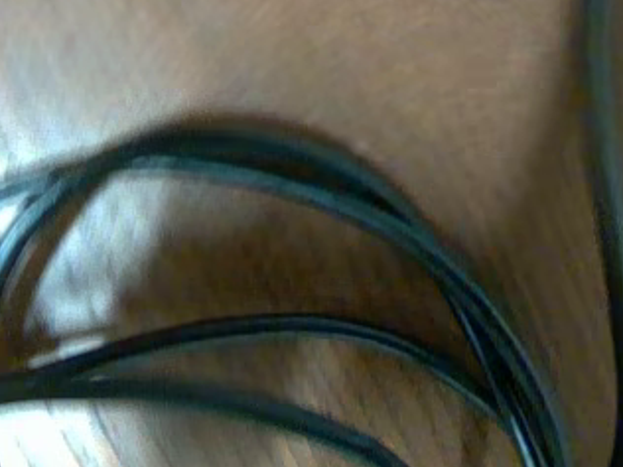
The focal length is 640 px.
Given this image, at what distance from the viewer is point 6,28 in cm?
11.3

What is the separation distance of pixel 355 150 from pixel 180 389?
58mm

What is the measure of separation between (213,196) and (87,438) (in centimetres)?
5.5

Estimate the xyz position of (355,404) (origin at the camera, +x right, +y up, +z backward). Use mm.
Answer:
(9, -35, -131)

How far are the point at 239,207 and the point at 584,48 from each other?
73mm

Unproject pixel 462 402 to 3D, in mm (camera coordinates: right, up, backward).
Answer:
(32, -36, -134)

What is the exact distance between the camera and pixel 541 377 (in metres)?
0.134

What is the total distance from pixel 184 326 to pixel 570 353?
0.080m

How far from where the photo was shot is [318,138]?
12.2 cm

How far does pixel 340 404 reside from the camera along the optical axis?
13.1cm

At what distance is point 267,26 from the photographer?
11.8 cm

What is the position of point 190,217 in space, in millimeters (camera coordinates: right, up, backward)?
(-23, 3, -122)

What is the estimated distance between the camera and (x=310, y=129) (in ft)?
0.398

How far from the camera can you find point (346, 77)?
0.121 meters

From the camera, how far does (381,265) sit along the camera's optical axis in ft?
0.417

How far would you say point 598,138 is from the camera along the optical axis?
0.418 feet

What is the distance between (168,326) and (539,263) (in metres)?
0.075

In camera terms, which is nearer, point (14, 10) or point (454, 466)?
point (14, 10)

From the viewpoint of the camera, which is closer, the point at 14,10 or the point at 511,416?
the point at 14,10

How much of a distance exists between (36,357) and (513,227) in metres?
0.097
